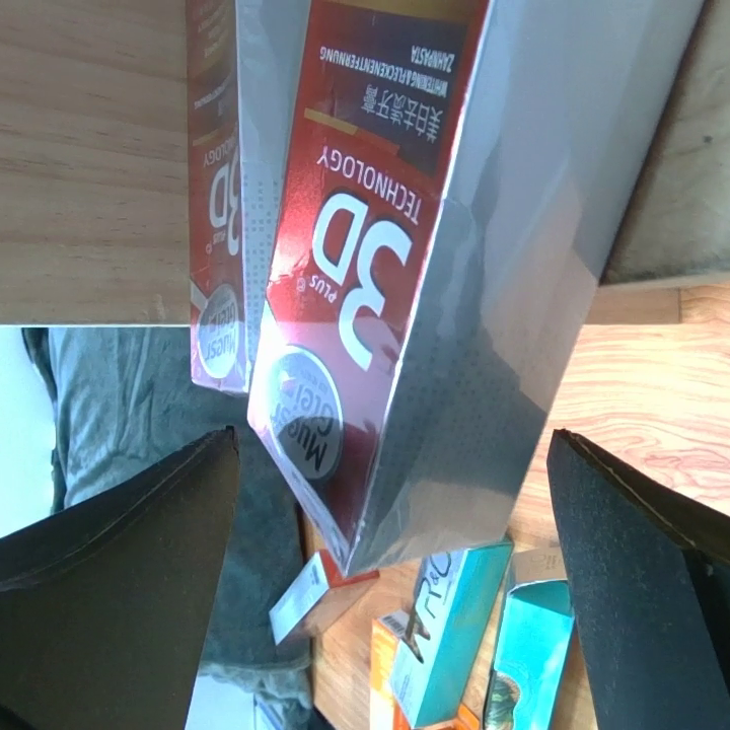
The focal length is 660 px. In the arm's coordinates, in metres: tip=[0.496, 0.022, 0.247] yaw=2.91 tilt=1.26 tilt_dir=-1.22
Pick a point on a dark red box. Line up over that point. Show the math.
Dark red box: at (362, 289)
Spot straight below the gripper: (390, 437)
Gap right in the picture ~ 0.028 m (measured in the arm's xy plane; from this camera angle, the point appears left of the landing spot)
Gap up in the picture ~ 0.029 m
Picture right, in the arm's axes = (cos(yaw), sin(yaw)) = (cos(2.91), sin(2.91)) = (-0.973, 0.230)
Picture up, in the arm's axes = (-sin(yaw), cos(yaw)) = (-0.230, -0.973)
Move = gap right * picture right + gap up * picture up = 0.028 * (-0.973, 0.230) + 0.029 * (-0.230, -0.973) = (-0.034, -0.022) m
Target = tip + move = (0.496, 0.022) + (-0.034, -0.022) = (0.462, 0.000) m
Length of the move = sqrt((-0.034)**2 + (-0.022)**2) = 0.040 m
Lined up to begin with (within 0.02 m)? 0.040 >= 0.02, so no
